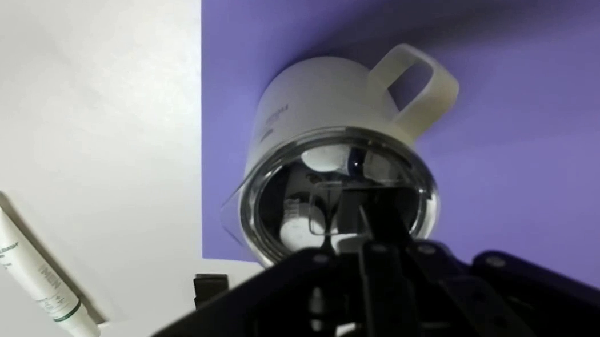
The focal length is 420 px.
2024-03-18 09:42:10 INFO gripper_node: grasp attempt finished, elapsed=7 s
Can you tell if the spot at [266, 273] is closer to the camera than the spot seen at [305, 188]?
Yes.
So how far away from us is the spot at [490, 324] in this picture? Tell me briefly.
Close to 8.6 centimetres.
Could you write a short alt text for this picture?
A pale mug lies on its side on a purple surface, with dark gripper parts in front of its shiny opening.
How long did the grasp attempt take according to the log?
The log says the grasp attempt took 7 s.
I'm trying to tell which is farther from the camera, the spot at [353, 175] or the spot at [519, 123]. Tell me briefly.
I'd go with the spot at [519, 123].
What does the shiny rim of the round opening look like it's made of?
Polished metal, perhaps stainless steel
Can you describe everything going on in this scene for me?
A pale mug with a looped handle lies on its side on a purple sheet, its shiny round end facing the camera. Dark gripper parts reach in from the bottom edge and overlap the mug. To the left is a white surface with a white tube with a green band near one end, and a small black object sits near the sheet's lower corner.
